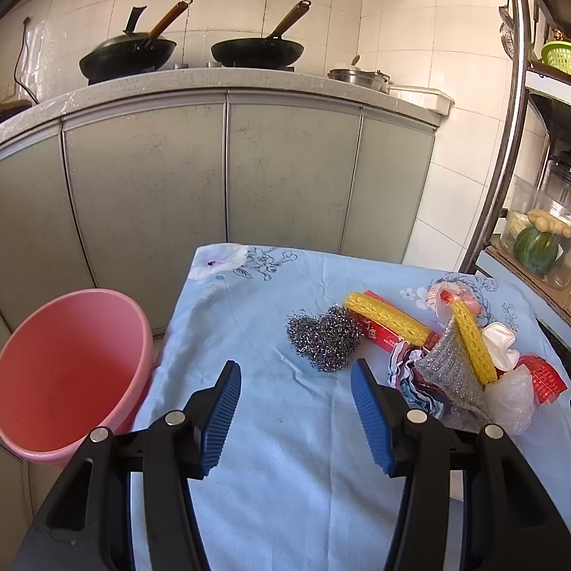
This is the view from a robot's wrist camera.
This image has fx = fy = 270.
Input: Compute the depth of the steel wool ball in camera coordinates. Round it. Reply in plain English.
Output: I'd say 0.22 meters.
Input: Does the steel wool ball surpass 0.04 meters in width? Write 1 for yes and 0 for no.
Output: 1
